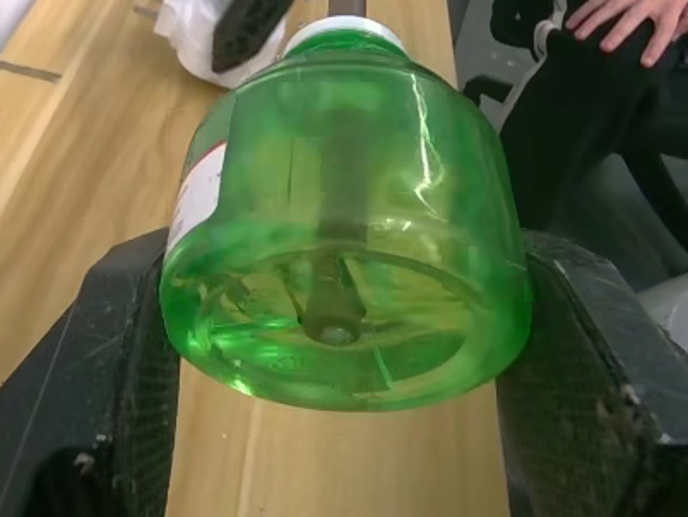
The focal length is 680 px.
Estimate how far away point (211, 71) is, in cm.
37.3
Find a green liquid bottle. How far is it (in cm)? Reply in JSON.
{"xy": [346, 226], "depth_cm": 6.7}
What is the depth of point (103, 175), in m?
0.354
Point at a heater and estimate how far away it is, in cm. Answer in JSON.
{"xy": [201, 19], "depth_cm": 35.6}
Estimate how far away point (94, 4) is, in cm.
46.4
